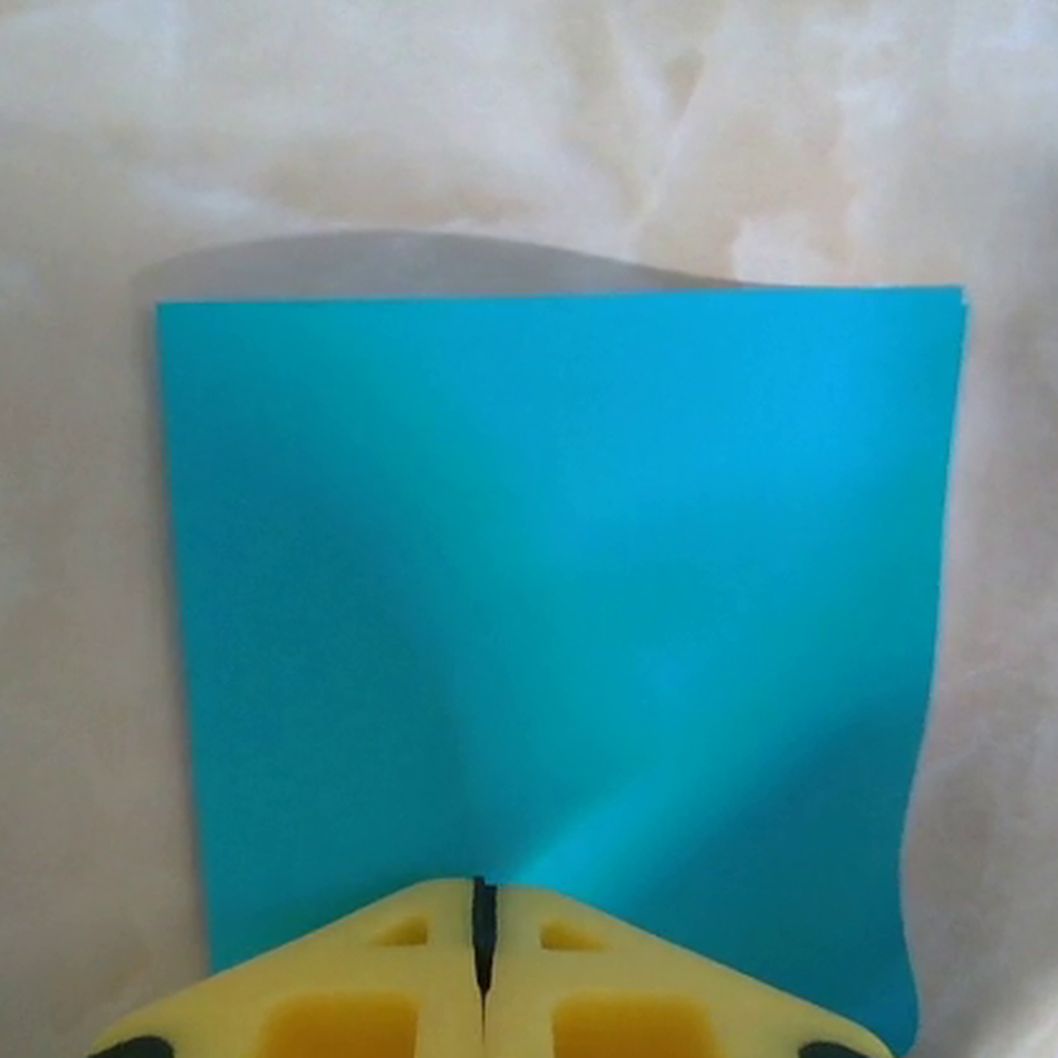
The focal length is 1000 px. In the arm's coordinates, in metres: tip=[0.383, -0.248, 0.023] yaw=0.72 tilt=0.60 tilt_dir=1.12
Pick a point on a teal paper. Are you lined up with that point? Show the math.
Teal paper: pixel (559, 579)
Where the gripper would land if it went straight down: (441, 894)
Gap right in the picture ≈ 0.013 m
Gap up in the picture ≈ 0.031 m
Picture right, in the arm's axes = (cos(yaw), sin(yaw)) = (cos(0.72), sin(0.72)) = (0.752, 0.659)
Picture up, in the arm's axes = (-sin(yaw), cos(yaw)) = (-0.659, 0.752)
Move = gap right · picture right + gap up · picture up = 0.013 · (0.752, 0.659) + 0.031 · (-0.659, 0.752) = (-0.011, 0.032) m
New position = tip + move = (0.383, -0.248) + (-0.011, 0.032) = (0.372, -0.216) m
Length of the move = √((-0.011)² + 0.032²) = 0.034 m
Lined up (within 0.02 m)? 0.034 ≥ 0.02, so no
